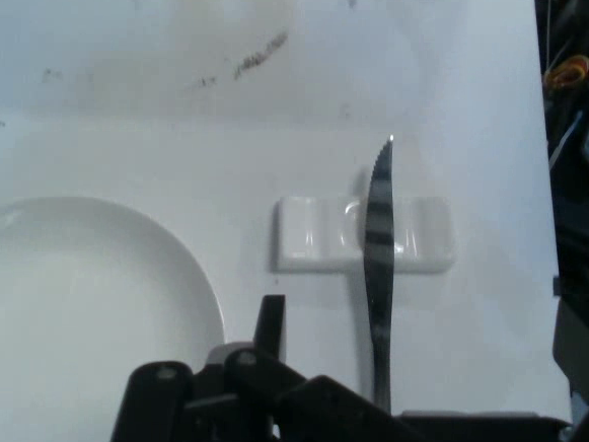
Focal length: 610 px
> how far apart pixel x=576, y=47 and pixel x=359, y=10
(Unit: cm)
42.1 centimeters
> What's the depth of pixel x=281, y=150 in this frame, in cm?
38.4 centimeters
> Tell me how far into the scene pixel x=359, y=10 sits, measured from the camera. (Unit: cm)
41.3 centimeters
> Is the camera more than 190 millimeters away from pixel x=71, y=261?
Yes
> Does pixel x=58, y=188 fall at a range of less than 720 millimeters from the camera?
Yes
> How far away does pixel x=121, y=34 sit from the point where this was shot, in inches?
15.7 inches
